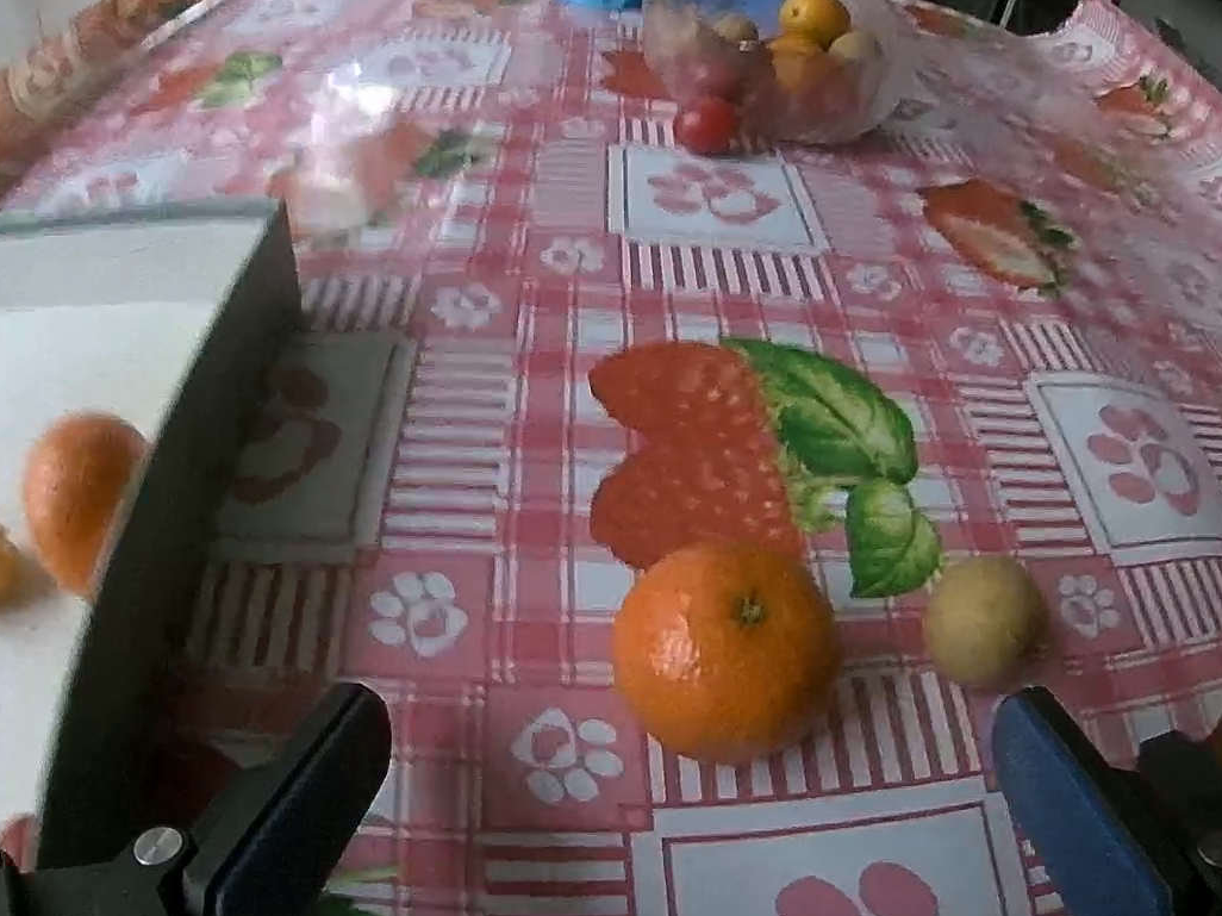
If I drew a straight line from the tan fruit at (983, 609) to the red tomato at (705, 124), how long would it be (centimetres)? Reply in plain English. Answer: The vector from the tan fruit at (983, 609) to the red tomato at (705, 124) has a length of 21.3 cm.
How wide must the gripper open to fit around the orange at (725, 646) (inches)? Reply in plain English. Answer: For the orange at (725, 646), the width is 1.5 in.
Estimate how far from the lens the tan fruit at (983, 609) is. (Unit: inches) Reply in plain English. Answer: The tan fruit at (983, 609) is at a depth of 5.3 in.
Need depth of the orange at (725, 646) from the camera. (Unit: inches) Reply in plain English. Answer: From where the picture was taken, the orange at (725, 646) is about 4.4 in away.
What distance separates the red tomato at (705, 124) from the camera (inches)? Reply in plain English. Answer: Looking through the camera, the red tomato at (705, 124) is about 10.3 in away.
